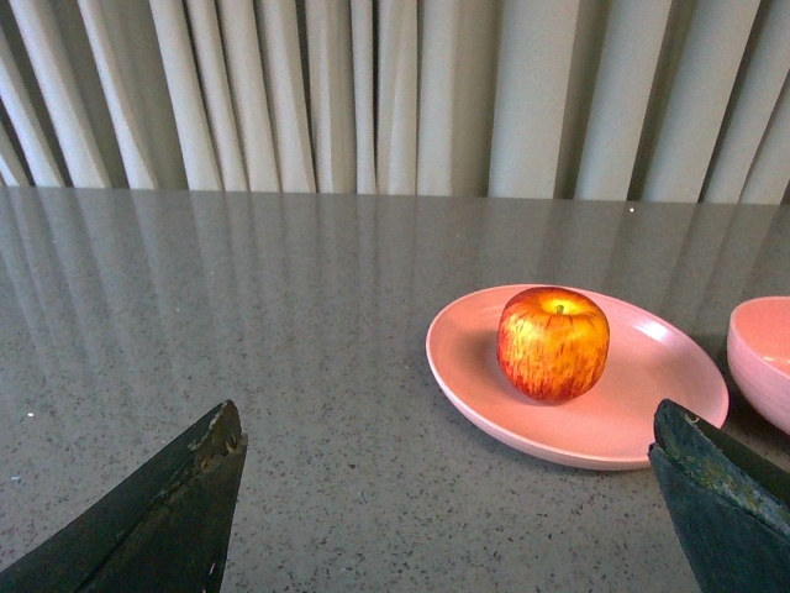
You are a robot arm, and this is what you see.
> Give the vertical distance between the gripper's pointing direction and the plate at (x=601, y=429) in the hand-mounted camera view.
0.15 m down.
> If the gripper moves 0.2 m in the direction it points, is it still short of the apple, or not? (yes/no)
No.
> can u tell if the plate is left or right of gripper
Right.
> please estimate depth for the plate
About 0.31 m.
